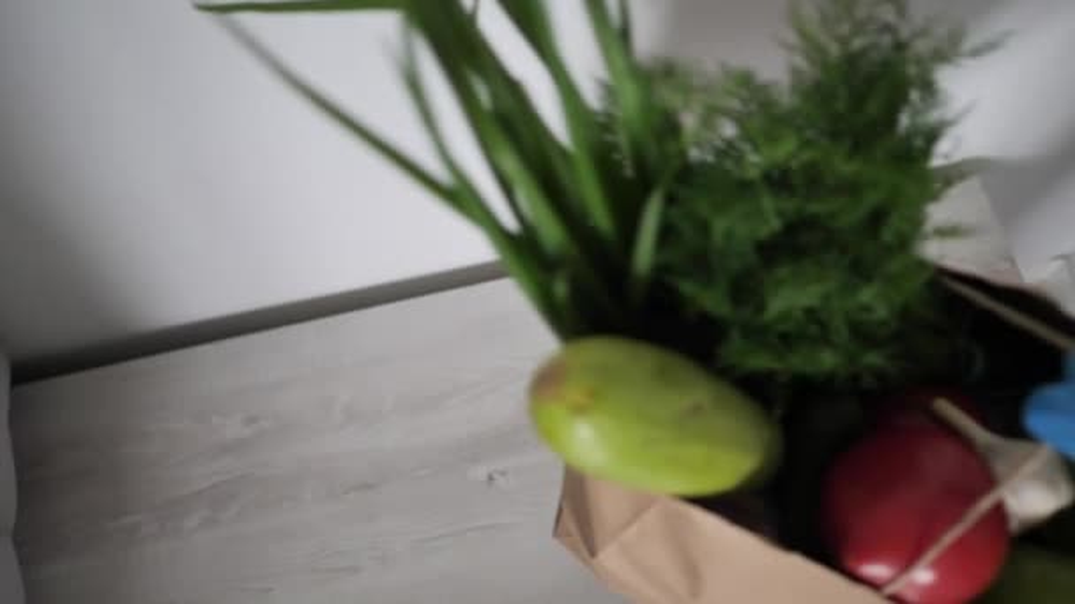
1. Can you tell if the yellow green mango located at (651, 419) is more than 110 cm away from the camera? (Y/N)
N
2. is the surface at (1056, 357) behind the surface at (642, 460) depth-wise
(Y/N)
Y
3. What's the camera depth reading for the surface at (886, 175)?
Roughly 70.4 cm from the viewpoint.
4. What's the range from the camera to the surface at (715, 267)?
I'd estimate 72.7 cm.
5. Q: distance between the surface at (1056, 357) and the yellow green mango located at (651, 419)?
24.6 cm
